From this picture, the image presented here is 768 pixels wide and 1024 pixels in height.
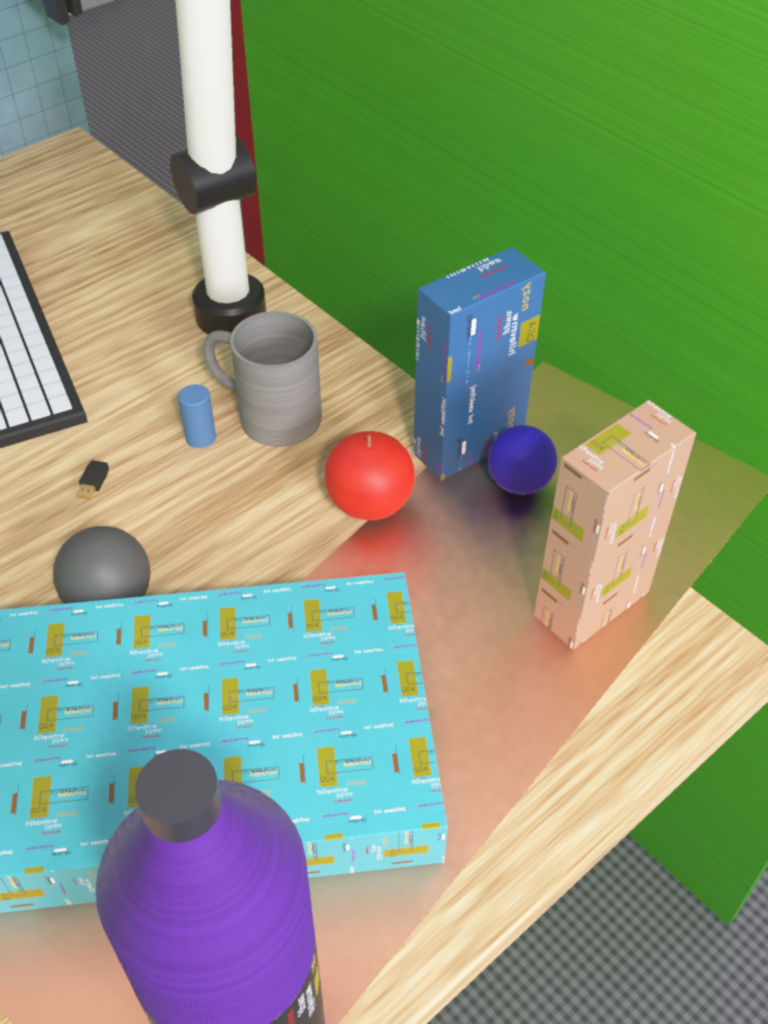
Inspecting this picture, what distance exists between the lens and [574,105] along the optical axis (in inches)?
41.34

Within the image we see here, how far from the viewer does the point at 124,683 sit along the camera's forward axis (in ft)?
2.43

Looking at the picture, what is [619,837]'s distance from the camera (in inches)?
29.33

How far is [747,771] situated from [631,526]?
75.8 centimetres

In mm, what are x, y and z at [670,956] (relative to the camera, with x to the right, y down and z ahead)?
(408, 632, 1583)

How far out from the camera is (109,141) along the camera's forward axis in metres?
3.02

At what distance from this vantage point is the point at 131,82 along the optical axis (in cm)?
323.4

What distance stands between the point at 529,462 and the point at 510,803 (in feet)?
0.90

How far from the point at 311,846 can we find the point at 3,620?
0.27 meters

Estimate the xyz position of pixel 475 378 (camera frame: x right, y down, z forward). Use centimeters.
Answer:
(7.1, -10.4, 86.9)

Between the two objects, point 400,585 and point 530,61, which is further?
point 530,61

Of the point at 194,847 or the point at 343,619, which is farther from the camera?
the point at 343,619

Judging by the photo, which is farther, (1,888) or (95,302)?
(95,302)

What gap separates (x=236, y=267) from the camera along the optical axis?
1.01 metres

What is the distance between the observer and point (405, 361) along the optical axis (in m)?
1.51

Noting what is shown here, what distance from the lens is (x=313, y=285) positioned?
1599mm

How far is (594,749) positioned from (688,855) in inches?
36.93

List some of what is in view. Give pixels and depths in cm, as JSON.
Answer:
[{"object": "mug", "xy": [272, 390], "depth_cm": 91.2}, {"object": "box", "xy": [474, 358], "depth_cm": 85.1}]
